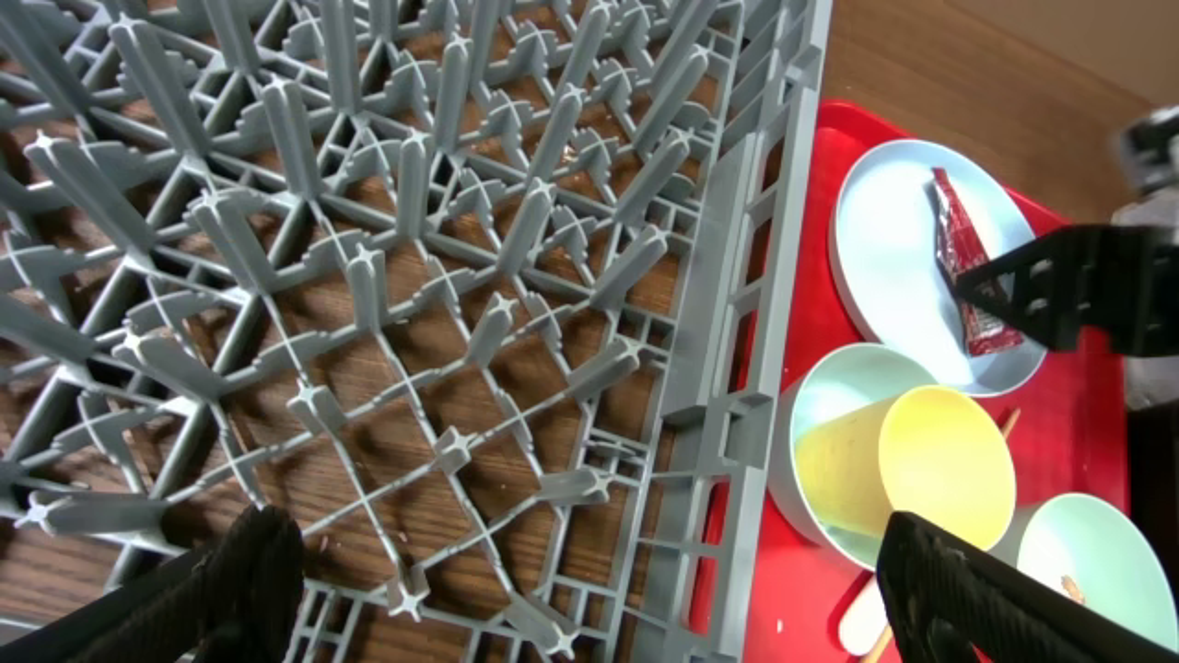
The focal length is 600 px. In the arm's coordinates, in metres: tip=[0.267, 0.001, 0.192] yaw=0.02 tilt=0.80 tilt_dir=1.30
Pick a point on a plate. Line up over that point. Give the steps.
Plate: pixel (890, 284)
Spot straight below the gripper: (462, 527)
Error right in the picture: about 0.269 m
Error up in the picture: about 0.157 m
Picture right, in the arm's axes = (cos(yaw), sin(yaw)) = (cos(0.02), sin(0.02)) = (1.000, 0.020)
Picture up, in the arm's axes = (-sin(yaw), cos(yaw)) = (-0.020, 1.000)
Move = error right * picture right + error up * picture up = 0.269 * (1.000, 0.020) + 0.157 * (-0.020, 1.000) = (0.266, 0.162) m
Target = tip + move = (0.267, 0.001) + (0.266, 0.162) = (0.533, 0.163) m
Distance to move = sqrt(0.266^2 + 0.162^2) = 0.311 m
Lined up to begin with (within 0.02 m)? 0.311 >= 0.02, so no
